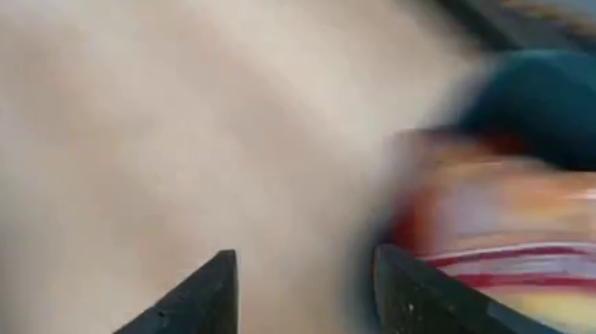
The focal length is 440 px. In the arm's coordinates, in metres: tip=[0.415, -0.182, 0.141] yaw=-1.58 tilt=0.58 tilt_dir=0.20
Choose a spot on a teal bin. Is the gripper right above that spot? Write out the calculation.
Teal bin: pixel (588, 91)
Going straight down, the gripper lands at: (316, 283)
Offset right in the image ≈ 0.115 m
Offset up in the image ≈ 0.077 m
Image right, in the arm's axes = (cos(yaw), sin(yaw)) = (cos(-1.58), sin(-1.58)) = (-0.009, -1.000)
Image up, in the arm's axes = (-sin(yaw), cos(yaw)) = (1.000, -0.009)
Move = offset right · image right + offset up · image up = 0.115 · (-0.009, -1.000) + 0.077 · (1.000, -0.009) = (0.076, -0.116) m
New position = tip + move = (0.415, -0.182) + (0.076, -0.116) = (0.491, -0.298) m
Length of the move = √(0.076² + (-0.116)²) = 0.139 m
Lined up (within 0.02 m)? 0.139 ≥ 0.02, so no
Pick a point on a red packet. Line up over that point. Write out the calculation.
Red packet: pixel (546, 253)
Going straight down, the gripper lands at: (316, 283)
Offset right in the image ≈ 0.090 m
Offset up in the image ≈ 0.010 m
Image right, in the arm's axes = (cos(yaw), sin(yaw)) = (cos(-1.58), sin(-1.58)) = (-0.009, -1.000)
Image up, in the arm's axes = (-sin(yaw), cos(yaw)) = (1.000, -0.009)
Move = offset right · image right + offset up · image up = 0.090 · (-0.009, -1.000) + 0.010 · (1.000, -0.009) = (0.009, -0.090) m
New position = tip + move = (0.415, -0.182) + (0.009, -0.090) = (0.424, -0.272) m
Length of the move = √(0.009² + (-0.090)²) = 0.090 m
Lined up before the move (within 0.02 m)? 0.090 ≥ 0.02, so no
